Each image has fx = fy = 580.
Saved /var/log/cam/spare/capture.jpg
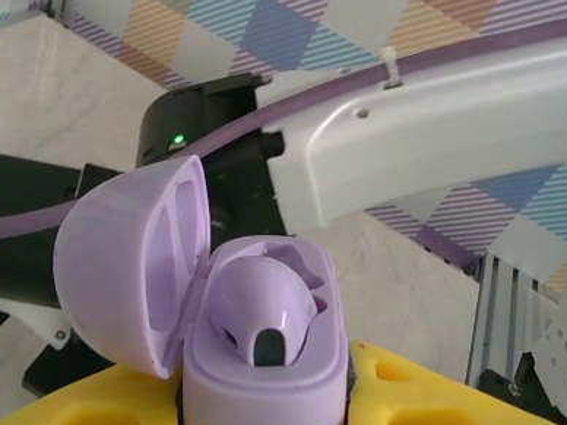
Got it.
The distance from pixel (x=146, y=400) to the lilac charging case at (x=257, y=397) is 1.7 cm.
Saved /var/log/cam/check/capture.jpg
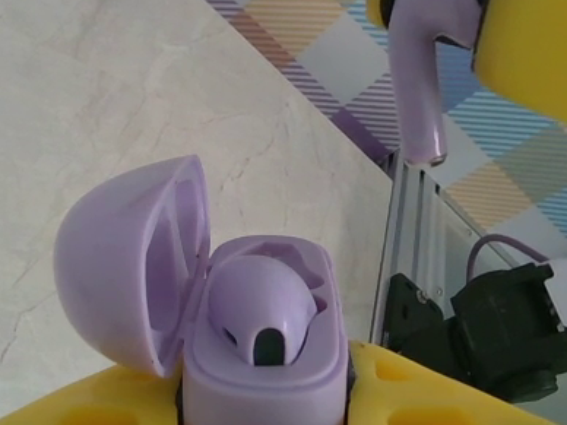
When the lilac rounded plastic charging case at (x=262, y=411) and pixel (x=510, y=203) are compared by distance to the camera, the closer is the lilac rounded plastic charging case at (x=262, y=411).
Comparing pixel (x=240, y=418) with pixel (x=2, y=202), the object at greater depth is pixel (x=2, y=202).
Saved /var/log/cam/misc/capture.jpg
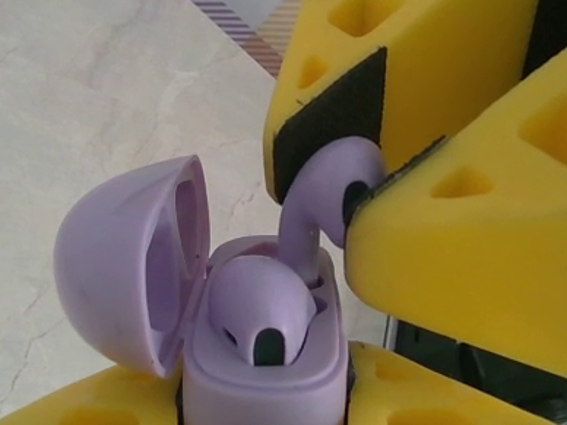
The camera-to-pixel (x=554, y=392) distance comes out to 40.2 cm.
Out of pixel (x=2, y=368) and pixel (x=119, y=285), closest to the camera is pixel (x=119, y=285).
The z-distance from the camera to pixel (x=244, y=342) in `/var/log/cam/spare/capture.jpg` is 6.5 cm.
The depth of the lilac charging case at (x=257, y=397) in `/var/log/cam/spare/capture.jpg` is 6.2 cm.
